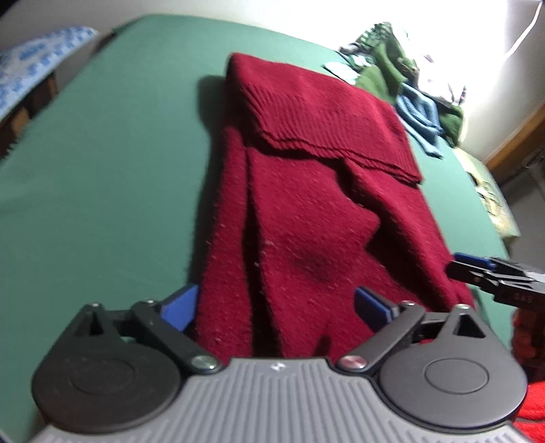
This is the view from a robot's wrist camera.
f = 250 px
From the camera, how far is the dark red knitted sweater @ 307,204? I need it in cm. 18.9
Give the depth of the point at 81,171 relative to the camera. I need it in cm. 16.2
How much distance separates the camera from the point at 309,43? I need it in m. 0.545
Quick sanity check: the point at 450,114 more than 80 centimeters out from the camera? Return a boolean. False
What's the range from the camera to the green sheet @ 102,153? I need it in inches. 7.0
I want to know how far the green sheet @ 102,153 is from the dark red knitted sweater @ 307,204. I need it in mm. 183
